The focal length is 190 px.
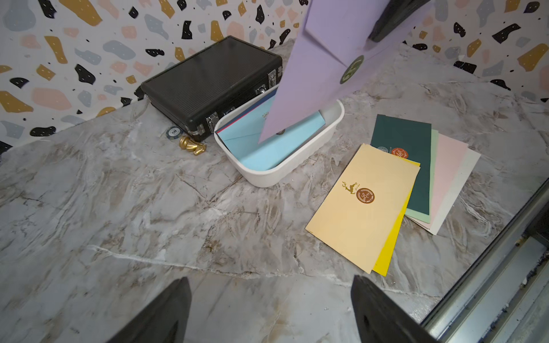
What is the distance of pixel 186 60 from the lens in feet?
1.560

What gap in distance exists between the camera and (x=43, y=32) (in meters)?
0.382

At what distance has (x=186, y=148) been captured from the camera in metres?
0.406

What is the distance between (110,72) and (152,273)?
475 millimetres

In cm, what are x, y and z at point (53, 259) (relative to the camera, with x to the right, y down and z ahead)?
(-35.0, 12.0, 30.8)

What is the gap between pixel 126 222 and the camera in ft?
1.101

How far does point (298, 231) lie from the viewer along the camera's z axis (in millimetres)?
319

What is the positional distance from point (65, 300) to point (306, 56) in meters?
0.430

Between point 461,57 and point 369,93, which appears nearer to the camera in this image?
point 369,93

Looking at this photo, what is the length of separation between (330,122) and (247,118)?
18.1cm

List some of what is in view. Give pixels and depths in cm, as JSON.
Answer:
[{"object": "chip", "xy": [173, 131], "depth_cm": 44.1}, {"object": "tabletop", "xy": [119, 207], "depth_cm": 35.0}, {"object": "yellow envelope", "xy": [386, 255], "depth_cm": 29.4}, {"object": "storage box", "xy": [282, 172], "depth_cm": 33.7}, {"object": "gold figurine", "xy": [192, 145], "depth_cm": 40.5}]

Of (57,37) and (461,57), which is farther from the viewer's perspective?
(461,57)

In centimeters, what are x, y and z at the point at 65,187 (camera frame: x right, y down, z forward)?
(-40.2, 1.5, 37.6)

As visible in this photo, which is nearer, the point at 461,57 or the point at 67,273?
the point at 67,273

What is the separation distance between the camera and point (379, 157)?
0.386 m

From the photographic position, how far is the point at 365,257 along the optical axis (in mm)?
294

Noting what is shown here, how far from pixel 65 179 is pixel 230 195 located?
341 millimetres

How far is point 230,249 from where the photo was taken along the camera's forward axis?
30.8cm
